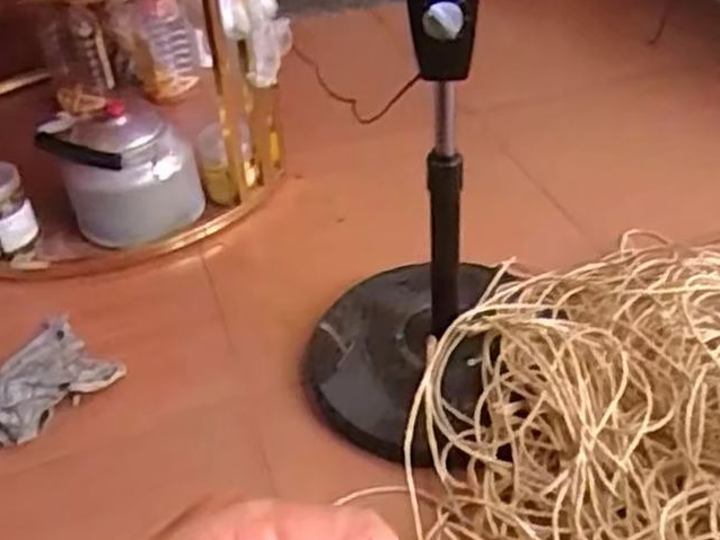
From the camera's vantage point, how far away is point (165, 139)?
1.280m

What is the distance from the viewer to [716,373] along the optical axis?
0.913 meters

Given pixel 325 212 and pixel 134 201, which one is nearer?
pixel 134 201

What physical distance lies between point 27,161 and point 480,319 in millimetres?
729

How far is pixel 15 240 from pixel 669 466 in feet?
3.148

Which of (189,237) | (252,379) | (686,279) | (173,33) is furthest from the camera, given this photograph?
(173,33)

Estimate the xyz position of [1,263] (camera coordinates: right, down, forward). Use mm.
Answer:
(-538, -11, 1276)

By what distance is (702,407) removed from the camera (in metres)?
0.882

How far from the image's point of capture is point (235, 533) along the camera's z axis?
0.274m

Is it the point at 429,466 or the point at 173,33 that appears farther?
the point at 173,33

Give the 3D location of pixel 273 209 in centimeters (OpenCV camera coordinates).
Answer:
(-14.2, -10.1, 137.5)

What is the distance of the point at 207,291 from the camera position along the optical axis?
3.966 feet

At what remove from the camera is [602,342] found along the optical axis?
0.956 m

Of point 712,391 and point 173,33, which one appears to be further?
point 173,33

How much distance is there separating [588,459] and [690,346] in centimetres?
19.7

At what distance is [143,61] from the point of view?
160.4 centimetres

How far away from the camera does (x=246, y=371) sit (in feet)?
3.847

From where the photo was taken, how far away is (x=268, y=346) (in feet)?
3.819

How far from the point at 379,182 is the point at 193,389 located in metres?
0.438

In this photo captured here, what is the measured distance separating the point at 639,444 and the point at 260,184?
75.8 centimetres

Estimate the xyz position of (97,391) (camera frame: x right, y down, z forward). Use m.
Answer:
(-0.334, 0.155, 1.085)

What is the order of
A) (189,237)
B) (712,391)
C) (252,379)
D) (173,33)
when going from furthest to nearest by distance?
(173,33)
(189,237)
(252,379)
(712,391)

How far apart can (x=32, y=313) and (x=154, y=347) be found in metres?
0.181
